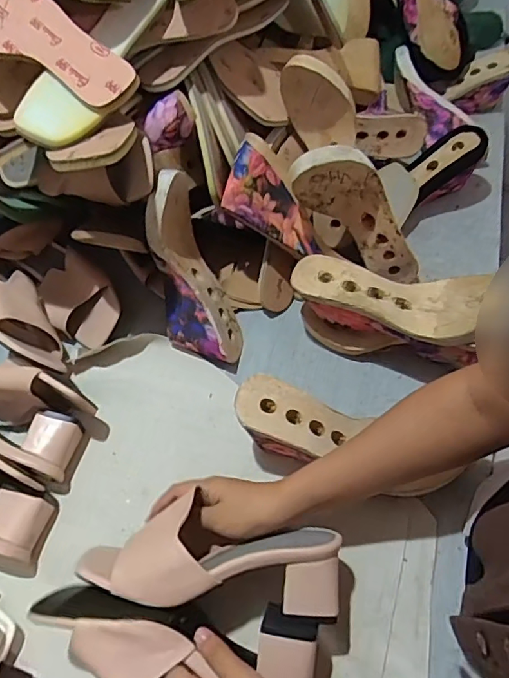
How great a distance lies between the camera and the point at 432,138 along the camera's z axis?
720mm

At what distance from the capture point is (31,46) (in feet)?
1.63

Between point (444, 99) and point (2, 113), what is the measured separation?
24.46 inches

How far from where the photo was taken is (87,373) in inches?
24.50

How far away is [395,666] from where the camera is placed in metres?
0.47

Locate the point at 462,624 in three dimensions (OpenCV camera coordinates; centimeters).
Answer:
(15.0, 20.5, 36.7)

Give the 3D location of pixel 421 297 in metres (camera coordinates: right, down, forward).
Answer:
(0.188, -0.047, 0.551)

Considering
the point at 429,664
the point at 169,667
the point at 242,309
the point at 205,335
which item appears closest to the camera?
the point at 169,667

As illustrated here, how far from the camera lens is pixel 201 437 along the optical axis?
582 mm

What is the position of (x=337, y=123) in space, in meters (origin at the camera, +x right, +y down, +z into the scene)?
(0.099, -0.258, 0.575)

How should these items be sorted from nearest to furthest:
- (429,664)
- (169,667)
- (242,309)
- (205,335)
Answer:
(169,667)
(429,664)
(205,335)
(242,309)

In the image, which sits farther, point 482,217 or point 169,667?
point 482,217

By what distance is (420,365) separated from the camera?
23.76 inches

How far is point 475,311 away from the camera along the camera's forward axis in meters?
0.52

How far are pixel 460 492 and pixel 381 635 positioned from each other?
15.7cm

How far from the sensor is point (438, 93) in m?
0.76

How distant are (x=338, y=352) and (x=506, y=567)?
32.9 cm

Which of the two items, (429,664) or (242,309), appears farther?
(242,309)

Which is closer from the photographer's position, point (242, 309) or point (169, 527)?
point (169, 527)

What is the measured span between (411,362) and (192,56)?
454mm

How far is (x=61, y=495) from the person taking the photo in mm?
571

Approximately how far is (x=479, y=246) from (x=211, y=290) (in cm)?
38.4

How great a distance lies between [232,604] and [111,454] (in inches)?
8.10
